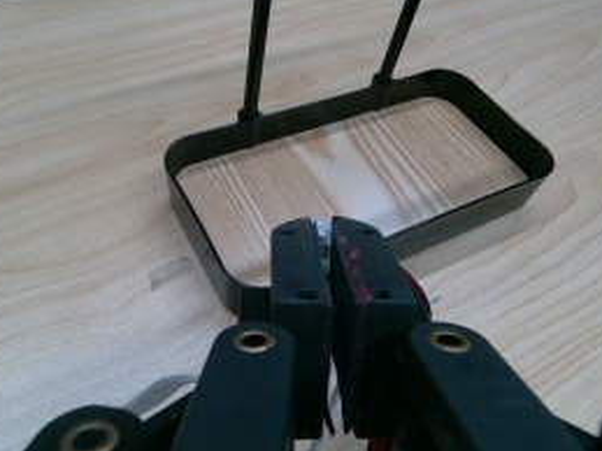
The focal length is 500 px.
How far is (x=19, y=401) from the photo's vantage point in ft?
0.633

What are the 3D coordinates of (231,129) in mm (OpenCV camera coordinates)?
(-38, -51, 267)

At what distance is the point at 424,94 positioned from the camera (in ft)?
1.108

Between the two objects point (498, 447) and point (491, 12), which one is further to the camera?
point (491, 12)

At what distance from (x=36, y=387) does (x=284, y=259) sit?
160mm

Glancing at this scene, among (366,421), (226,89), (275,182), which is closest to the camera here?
(366,421)

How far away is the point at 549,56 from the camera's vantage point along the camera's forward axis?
412mm

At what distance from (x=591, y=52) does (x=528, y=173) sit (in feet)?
0.632

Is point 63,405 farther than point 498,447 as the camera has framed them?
Yes

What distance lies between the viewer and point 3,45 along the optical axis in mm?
321

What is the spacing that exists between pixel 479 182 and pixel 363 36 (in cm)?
16.2

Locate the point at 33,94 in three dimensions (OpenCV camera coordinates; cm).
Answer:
(-16.4, -8.0, 29.8)

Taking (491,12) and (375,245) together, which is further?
(491,12)

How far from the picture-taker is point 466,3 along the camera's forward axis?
0.447 m

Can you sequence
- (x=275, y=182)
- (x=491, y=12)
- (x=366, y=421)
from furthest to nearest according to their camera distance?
1. (x=491, y=12)
2. (x=275, y=182)
3. (x=366, y=421)

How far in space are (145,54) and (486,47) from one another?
26.3cm

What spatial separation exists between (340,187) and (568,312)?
132mm

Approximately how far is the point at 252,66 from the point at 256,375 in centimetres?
20.2

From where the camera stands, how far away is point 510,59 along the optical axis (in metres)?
0.401

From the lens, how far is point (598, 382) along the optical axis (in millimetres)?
239

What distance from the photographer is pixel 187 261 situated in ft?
0.802

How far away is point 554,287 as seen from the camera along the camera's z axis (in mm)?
270

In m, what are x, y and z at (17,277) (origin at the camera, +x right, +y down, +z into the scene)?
(-0.131, 0.024, 0.224)
